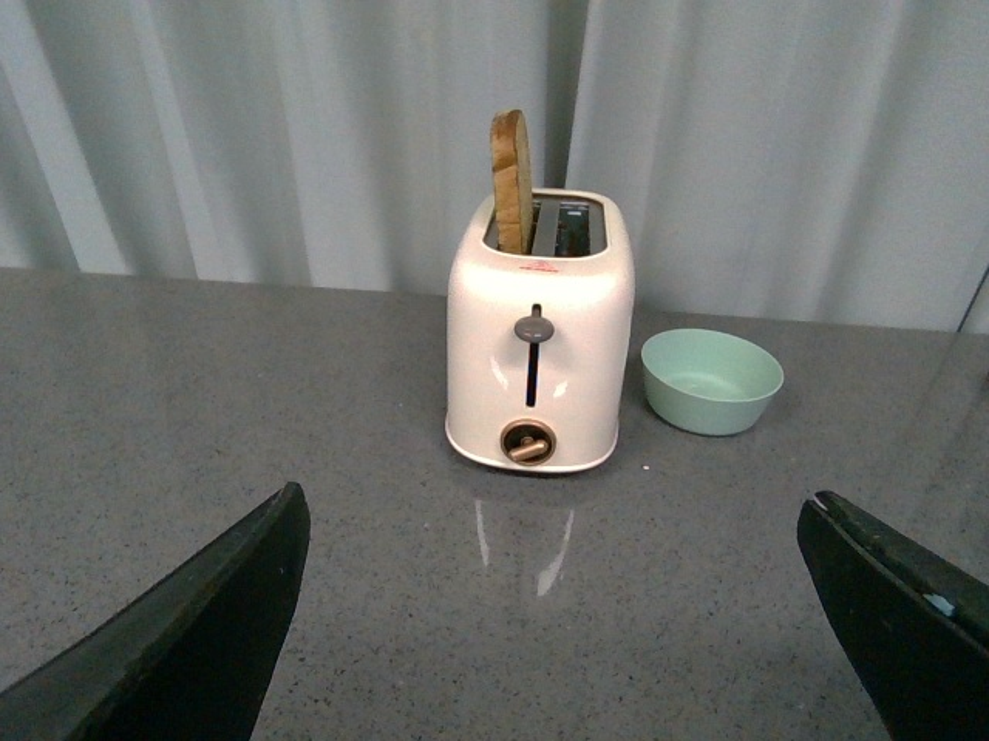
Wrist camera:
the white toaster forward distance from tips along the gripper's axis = 26.3 centimetres
